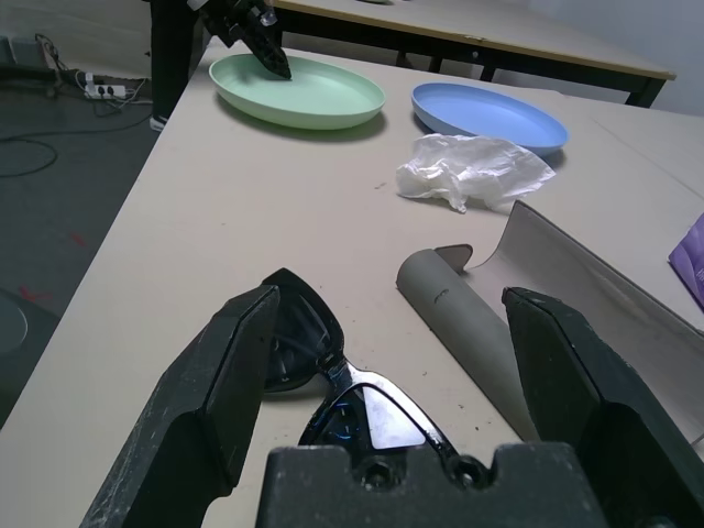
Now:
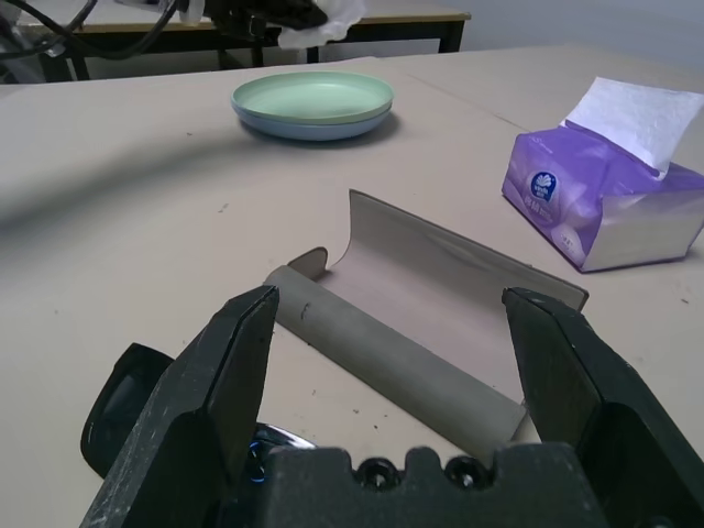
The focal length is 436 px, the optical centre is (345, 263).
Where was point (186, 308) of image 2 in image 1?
[327, 258]
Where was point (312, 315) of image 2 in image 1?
[447, 302]
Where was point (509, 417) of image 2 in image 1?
hidden
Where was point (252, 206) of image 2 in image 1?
[406, 191]
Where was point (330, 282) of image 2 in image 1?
[468, 280]
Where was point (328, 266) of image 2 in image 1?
[466, 267]
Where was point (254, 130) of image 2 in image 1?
[423, 127]
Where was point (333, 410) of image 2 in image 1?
[440, 398]
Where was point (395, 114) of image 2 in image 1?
[564, 153]
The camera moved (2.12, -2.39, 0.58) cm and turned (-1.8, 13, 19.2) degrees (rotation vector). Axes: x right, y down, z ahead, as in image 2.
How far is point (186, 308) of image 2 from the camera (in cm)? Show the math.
Match in image 1: (327, 258)
Lens distortion: small
Without the rotation = (327, 258) rotated by (1.8, -13, -19.2) degrees = (224, 267)
Shift in y = 267 − 308 = -41 px
Pixels from centre = 267 − 263 = 4 px
Depth = (focal length × move down − pixels from centre × move ahead) ÷ shift = (436 × (-2.39) − 4 × 0.58) ÷ (-41) = (-1042.04 − 2.32) ÷ (-41) = -1044.36 ÷ (-41) = 25.5 cm
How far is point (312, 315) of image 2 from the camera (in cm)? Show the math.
Match in image 1: (447, 302)
Lens distortion: small
Without the rotation = (447, 302) rotated by (1.8, -13, -19.2) degrees = (353, 269)
Shift in y = 269 − 315 = -46 px
Pixels from centre = 269 − 263 = 6 px
Depth = (focal length × move down − pixels from centre × move ahead) ÷ shift = (436 × (-2.39) − 6 × 0.58) ÷ (-46) = (-1042.04 − 3.48) ÷ (-46) = -1045.52 ÷ (-46) = 22.7 cm
